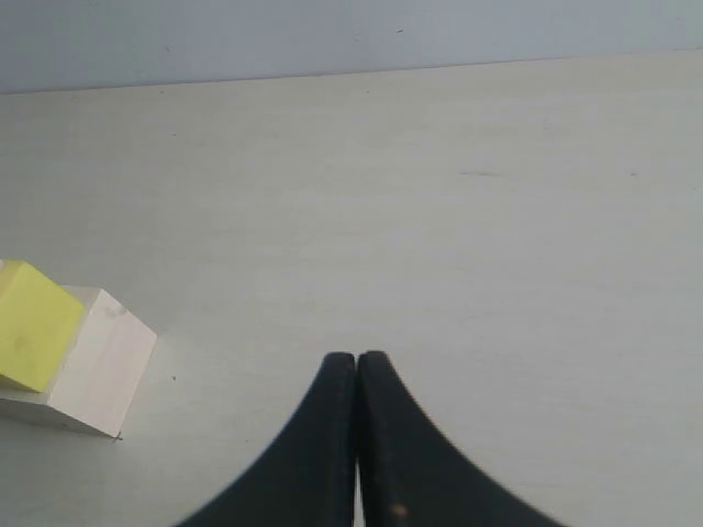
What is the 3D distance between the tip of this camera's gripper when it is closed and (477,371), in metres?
0.272

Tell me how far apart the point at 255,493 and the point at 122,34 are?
614 millimetres

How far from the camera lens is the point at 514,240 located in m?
0.423

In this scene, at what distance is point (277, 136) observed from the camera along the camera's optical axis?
0.544 m

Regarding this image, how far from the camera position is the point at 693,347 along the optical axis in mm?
353

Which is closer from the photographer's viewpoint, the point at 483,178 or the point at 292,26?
the point at 483,178

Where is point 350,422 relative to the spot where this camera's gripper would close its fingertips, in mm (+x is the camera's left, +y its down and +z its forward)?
(1, -3, -29)

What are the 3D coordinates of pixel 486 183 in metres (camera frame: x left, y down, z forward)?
(-0.115, -0.049, 0.459)

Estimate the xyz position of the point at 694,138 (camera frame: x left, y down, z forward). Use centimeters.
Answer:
(-28.0, -8.4, 44.4)

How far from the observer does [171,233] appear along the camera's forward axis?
1.638 ft

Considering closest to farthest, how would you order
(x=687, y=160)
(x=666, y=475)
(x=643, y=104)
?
1. (x=666, y=475)
2. (x=687, y=160)
3. (x=643, y=104)

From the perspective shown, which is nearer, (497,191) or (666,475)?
(666,475)

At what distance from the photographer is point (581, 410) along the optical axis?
34.5 cm

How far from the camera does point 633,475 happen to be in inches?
12.58

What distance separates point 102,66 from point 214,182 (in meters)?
0.229

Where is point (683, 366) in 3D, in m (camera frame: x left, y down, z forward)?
(-0.213, 0.079, 0.348)

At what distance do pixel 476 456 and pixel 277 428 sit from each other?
134 millimetres

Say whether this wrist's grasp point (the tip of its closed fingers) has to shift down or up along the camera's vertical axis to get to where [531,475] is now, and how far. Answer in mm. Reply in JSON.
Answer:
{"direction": "down", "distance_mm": 108}

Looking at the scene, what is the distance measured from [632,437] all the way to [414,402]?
11.79 inches

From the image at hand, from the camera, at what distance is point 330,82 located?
22.57 inches

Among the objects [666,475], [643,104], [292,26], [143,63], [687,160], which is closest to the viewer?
[666,475]

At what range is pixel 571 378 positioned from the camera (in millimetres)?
357

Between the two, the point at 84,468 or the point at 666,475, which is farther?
the point at 84,468

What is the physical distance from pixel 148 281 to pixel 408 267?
22.6 centimetres

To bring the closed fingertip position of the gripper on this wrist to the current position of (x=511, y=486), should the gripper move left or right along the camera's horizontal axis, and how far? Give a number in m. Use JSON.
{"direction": "right", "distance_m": 0.096}

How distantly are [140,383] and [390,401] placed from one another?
0.374 m

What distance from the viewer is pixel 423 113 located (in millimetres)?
522
